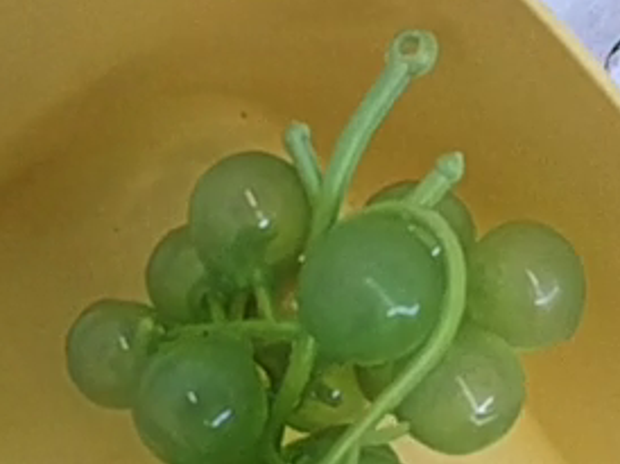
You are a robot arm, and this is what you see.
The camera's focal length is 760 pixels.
The camera is separated from the point at [30, 1] by 0.129 m.
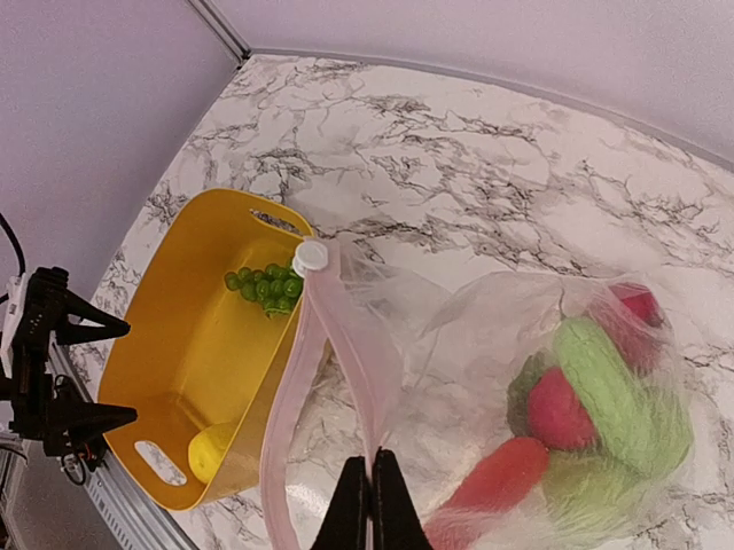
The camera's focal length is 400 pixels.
The camera is separated from the point at [328, 127] by 0.531 m.
